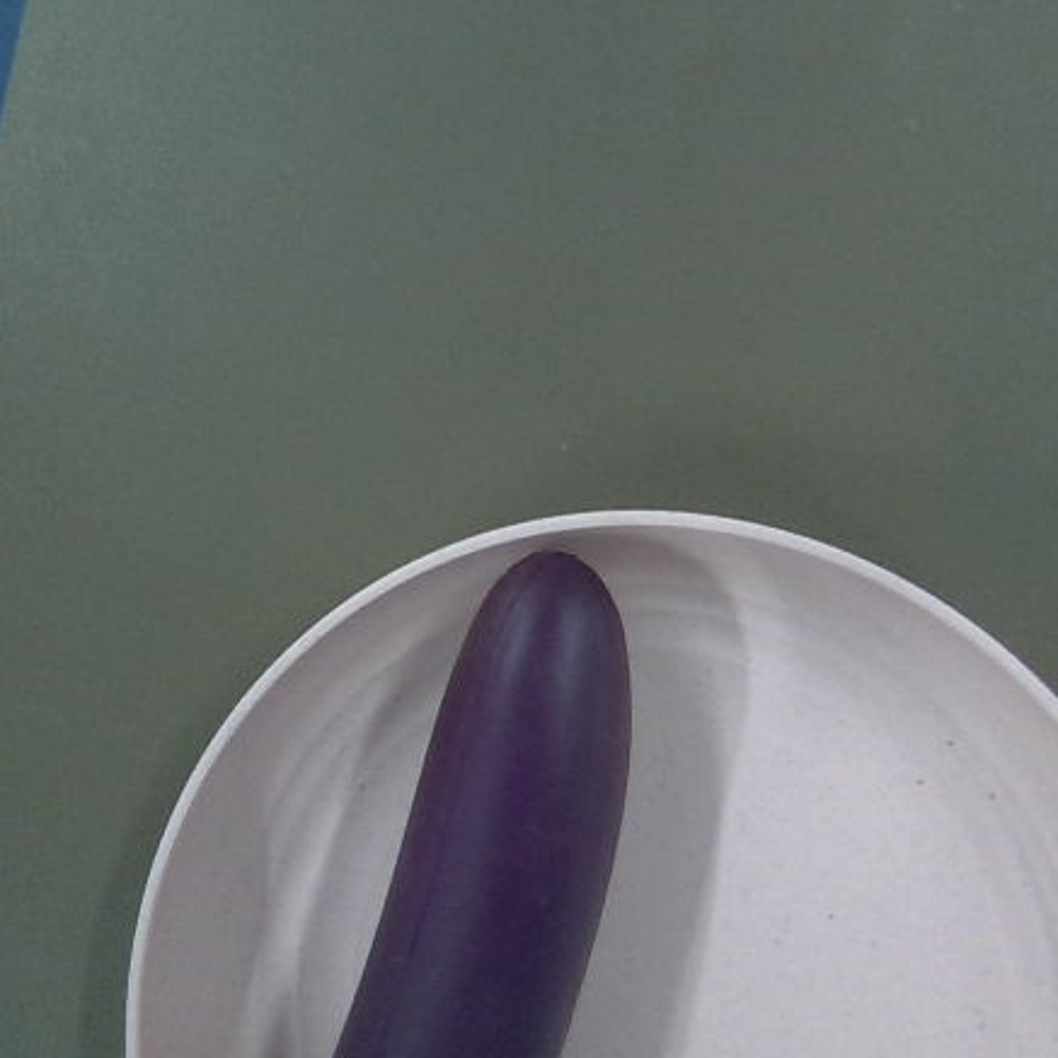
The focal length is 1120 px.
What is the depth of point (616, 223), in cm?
25.0
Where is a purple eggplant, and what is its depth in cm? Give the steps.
Pixel: (475, 962)
Opposite edges: (418, 795), (613, 854)
Apparent size = sqrt((613 - 418)^2 + (854 - 795)^2) = 204 px
True size: about 3.7 cm
Depth = focal length * true size / apparent size = 1120 * 3.7 / 204 = 20.3 cm
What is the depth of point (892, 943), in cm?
22.2
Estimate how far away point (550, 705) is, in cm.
20.4
